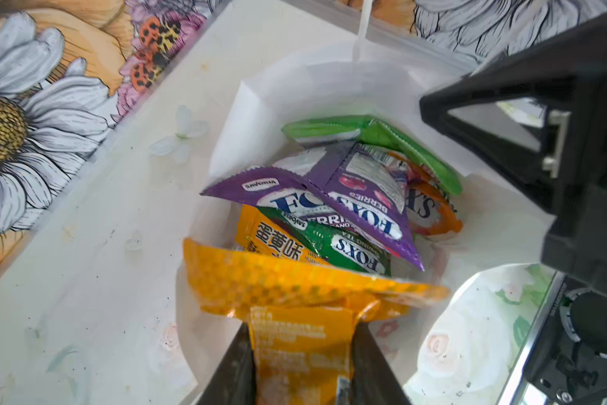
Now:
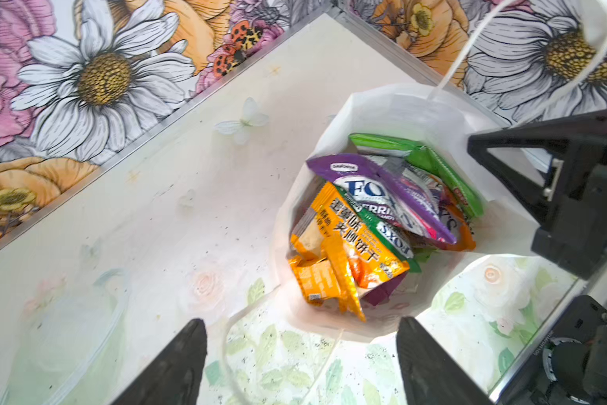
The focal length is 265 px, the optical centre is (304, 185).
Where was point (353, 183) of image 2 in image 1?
[283, 200]
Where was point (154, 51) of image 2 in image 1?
[44, 81]
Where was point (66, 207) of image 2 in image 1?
out of view
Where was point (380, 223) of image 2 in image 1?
[335, 238]
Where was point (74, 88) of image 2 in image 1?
out of view
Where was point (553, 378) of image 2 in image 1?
[577, 338]
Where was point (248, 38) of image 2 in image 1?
[164, 37]
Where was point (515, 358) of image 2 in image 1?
[531, 324]
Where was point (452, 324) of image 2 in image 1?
[456, 306]
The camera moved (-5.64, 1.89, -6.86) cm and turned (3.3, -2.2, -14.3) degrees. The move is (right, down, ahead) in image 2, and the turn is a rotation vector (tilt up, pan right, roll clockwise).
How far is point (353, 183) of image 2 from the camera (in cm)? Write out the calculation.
Same point in image 1: (283, 200)
Lens distortion: small
Corrected for the turn = (283, 200) rotated by (-3.3, 2.2, 14.3) degrees = (288, 211)
Parallax in x = 288 - 353 = -65 px
Pixels from centre = 288 - 304 = -16 px
Depth = (focal length * move right - pixels from centre * move ahead) / parallax = (265 * (-5.64) - (-16) * (-6.86)) / (-65) = (-1494.6 - 109.76) / (-65) = -1604.36 / (-65) = 24.7 cm
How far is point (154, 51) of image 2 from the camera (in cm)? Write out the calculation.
Same point in image 1: (44, 81)
Lens distortion: small, but non-square pixels can throw off triangulation
Estimated depth ≈ 51.2 cm
